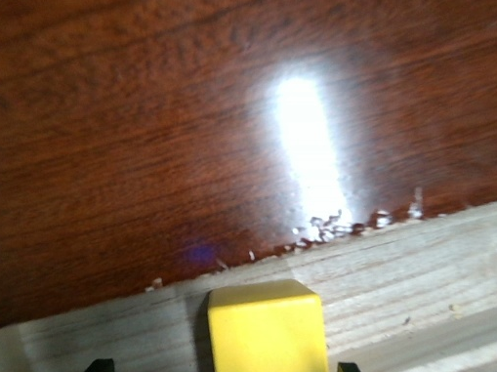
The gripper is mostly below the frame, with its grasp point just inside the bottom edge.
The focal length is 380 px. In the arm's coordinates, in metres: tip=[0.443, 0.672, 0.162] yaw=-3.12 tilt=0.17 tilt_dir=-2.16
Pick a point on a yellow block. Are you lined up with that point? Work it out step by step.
Yellow block: at (268, 337)
Spot straight below the gripper: (229, 370)
Offset right in the picture ≈ 0.017 m
Offset up in the picture ≈ 0.015 m
Picture right, in the arm's axes = (cos(yaw), sin(yaw)) = (cos(-3.12), sin(-3.12)) = (-1.000, -0.022)
Picture up, in the arm's axes = (-sin(yaw), cos(yaw)) = (0.022, -1.000)
Move = offset right × picture right + offset up × picture up = 0.017 × (-1.000, -0.022) + 0.015 × (0.022, -1.000) = (-0.017, -0.015) m
Goal = tip + move = (0.443, 0.672) + (-0.017, -0.015) = (0.426, 0.657) m
Length of the move = √((-0.017)² + (-0.015)²) = 0.023 m
Lined up (within 0.02 m)? 0.023 ≥ 0.02, so no
